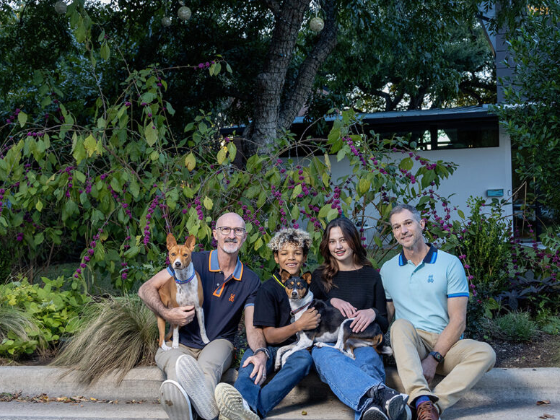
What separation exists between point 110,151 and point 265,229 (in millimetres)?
1777

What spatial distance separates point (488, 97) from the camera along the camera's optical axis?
26621 millimetres

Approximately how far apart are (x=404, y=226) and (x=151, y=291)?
188 centimetres

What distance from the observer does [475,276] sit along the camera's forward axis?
582 centimetres

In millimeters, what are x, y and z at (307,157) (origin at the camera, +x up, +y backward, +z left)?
(497, -5826, -258)

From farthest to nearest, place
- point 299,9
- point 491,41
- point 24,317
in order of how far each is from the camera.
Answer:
point 491,41 → point 299,9 → point 24,317

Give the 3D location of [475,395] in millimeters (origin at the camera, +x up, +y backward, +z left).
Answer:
(-1349, -4442, -1418)

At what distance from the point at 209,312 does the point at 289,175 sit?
161 cm

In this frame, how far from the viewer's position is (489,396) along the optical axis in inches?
175

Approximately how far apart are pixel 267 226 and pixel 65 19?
7709 millimetres

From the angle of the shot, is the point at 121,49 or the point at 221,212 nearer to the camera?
the point at 221,212

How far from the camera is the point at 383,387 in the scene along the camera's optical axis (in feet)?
12.3

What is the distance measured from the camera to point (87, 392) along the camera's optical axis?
4.82 meters

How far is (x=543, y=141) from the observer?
8001 mm

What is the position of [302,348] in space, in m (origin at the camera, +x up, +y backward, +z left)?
(-0.98, -4.34, -0.16)

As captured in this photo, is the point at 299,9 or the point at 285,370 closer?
the point at 285,370

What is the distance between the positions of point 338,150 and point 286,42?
466 centimetres

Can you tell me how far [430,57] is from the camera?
41.2ft

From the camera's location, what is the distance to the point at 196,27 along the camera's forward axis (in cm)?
1206

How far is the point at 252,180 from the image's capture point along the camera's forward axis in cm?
591

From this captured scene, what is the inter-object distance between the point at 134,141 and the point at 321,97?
8008mm

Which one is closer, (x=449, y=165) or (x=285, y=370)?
(x=285, y=370)

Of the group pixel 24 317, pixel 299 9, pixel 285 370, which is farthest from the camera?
pixel 299 9
